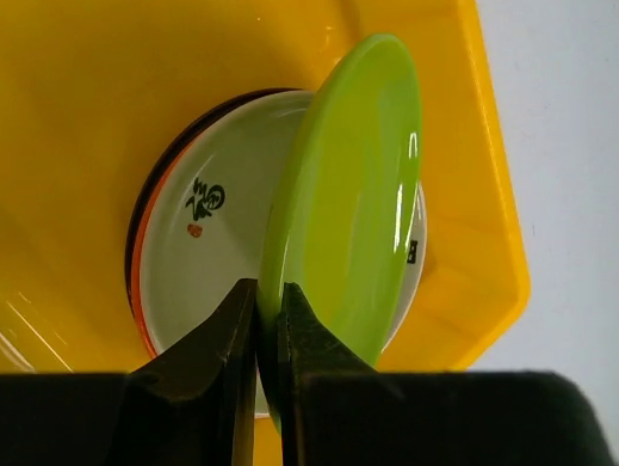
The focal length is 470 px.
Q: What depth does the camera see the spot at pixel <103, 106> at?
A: 0.190 m
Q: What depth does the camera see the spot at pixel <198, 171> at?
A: 0.183 m
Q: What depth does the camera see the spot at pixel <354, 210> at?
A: 0.200 m
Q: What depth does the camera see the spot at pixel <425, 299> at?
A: 0.315 m
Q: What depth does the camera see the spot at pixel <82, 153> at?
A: 0.190 m
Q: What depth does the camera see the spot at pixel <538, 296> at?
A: 0.417 m
